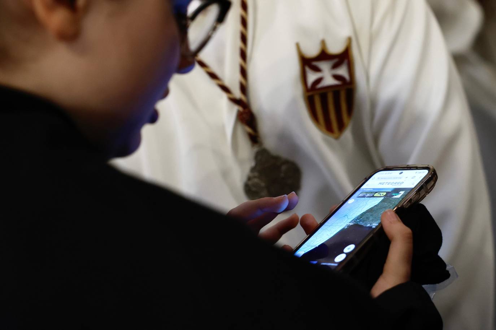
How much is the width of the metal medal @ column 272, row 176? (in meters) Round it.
I'd estimate 0.06 meters.
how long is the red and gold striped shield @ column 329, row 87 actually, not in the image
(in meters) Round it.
0.11 meters.
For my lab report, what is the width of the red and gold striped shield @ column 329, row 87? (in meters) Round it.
About 0.06 meters, judging by the image.
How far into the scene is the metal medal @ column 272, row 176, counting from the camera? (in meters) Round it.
The metal medal @ column 272, row 176 sits about 0.77 meters away.
